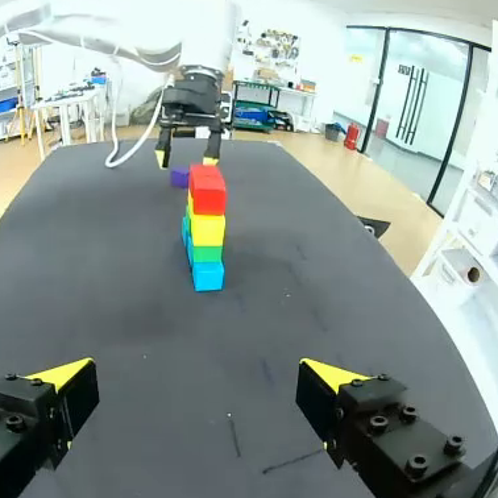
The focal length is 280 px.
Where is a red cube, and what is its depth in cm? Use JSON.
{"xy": [208, 193], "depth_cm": 25.8}
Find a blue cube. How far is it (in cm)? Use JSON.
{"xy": [208, 274], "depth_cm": 30.4}
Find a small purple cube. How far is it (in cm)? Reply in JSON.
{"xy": [179, 175], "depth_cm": 49.8}
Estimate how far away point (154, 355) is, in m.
0.250
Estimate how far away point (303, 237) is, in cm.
41.2
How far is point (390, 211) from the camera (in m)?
2.278
